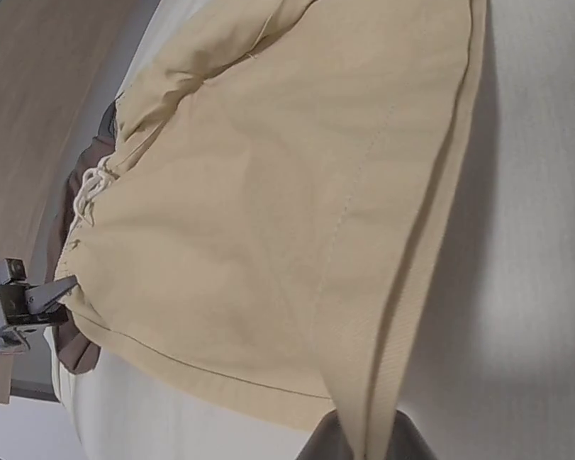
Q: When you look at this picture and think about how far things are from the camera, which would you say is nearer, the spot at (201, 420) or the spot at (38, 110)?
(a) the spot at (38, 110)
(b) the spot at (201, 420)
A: (b) the spot at (201, 420)
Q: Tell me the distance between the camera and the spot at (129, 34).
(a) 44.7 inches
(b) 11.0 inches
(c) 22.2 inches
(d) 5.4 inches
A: (a) 44.7 inches
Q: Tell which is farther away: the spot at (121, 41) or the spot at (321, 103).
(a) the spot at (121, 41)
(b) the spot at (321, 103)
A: (a) the spot at (121, 41)
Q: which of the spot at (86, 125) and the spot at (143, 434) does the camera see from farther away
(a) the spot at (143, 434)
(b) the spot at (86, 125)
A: (b) the spot at (86, 125)
